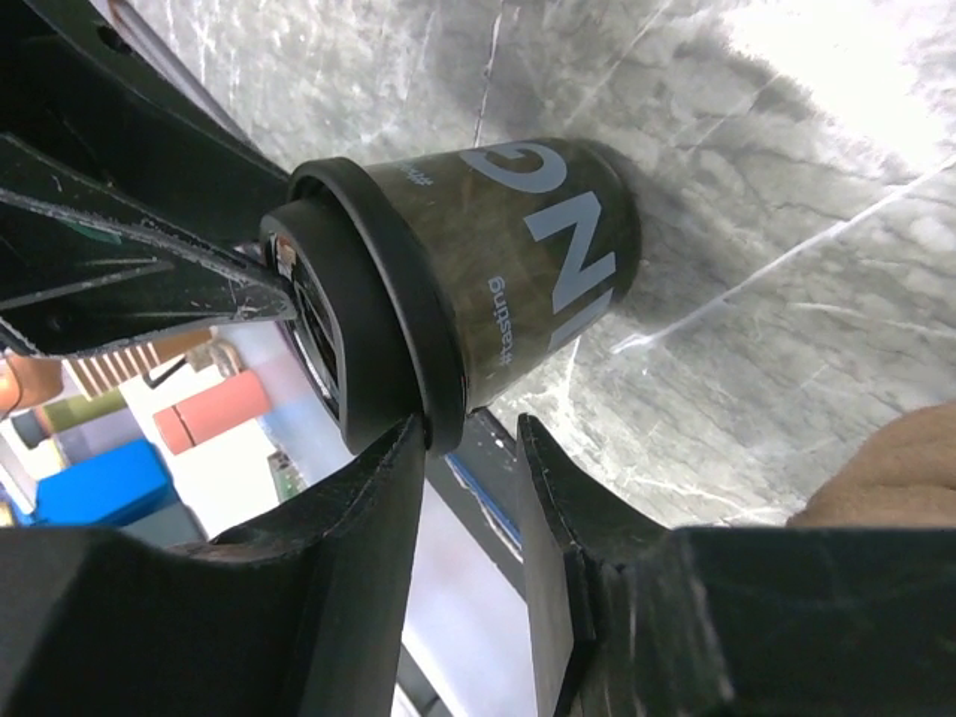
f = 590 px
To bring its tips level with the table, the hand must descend 9 centimeters.
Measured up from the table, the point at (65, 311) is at 16 centimeters.
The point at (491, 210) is 6 centimeters above the table.
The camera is 16 centimeters above the table.
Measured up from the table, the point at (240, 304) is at 12 centimeters.
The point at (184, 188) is 11 centimeters above the table.
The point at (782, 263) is 0 centimeters above the table.
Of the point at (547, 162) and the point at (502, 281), the point at (502, 281) is higher.
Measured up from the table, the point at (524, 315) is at 7 centimeters.
